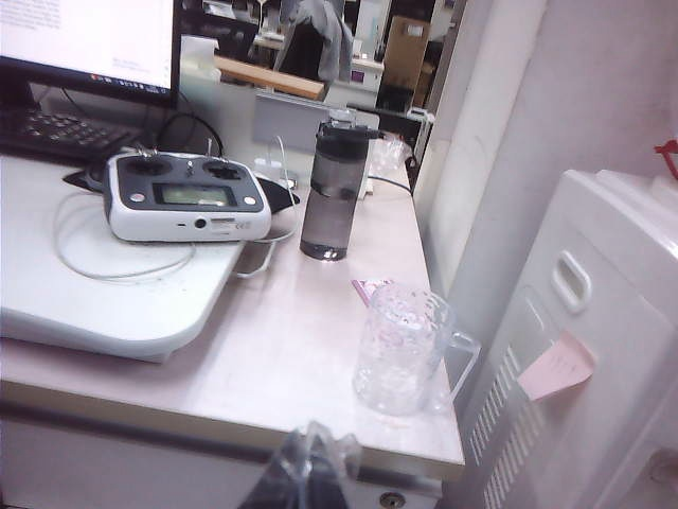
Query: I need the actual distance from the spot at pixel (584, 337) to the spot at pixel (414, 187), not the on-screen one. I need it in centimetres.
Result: 70.4 cm
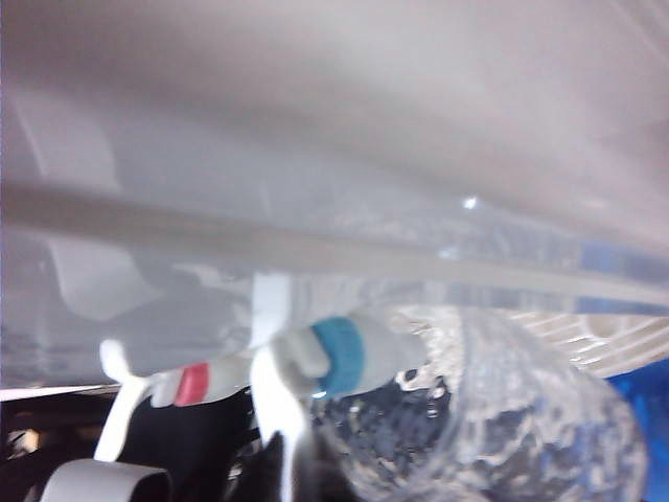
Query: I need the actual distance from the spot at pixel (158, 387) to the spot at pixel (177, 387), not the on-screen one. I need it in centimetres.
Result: 0.8 cm
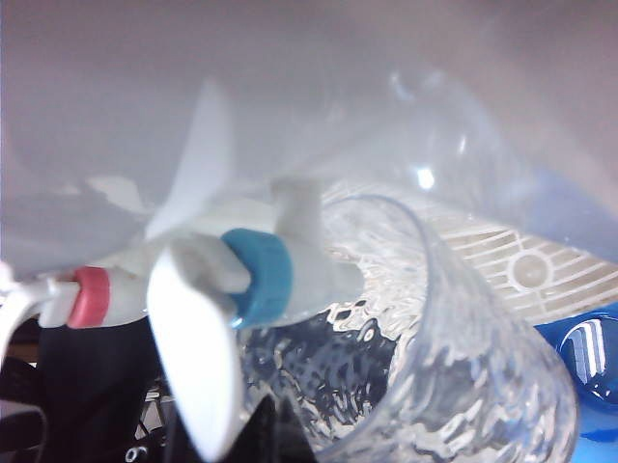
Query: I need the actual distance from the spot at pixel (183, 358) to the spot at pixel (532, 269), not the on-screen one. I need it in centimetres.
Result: 21.4 cm
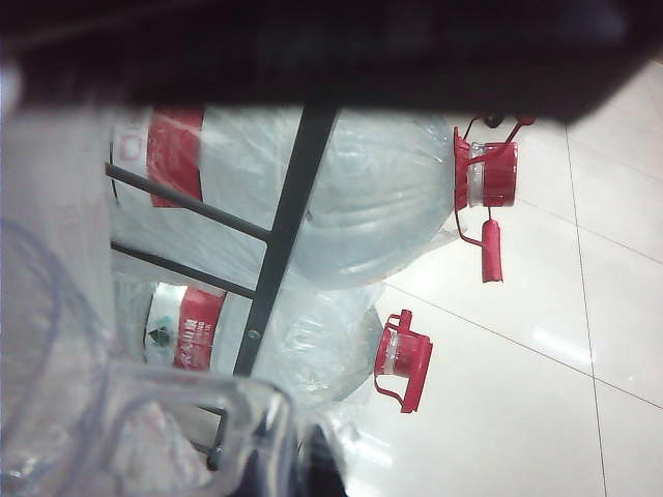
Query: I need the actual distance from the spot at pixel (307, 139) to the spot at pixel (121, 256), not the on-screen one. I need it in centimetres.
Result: 32.4 cm
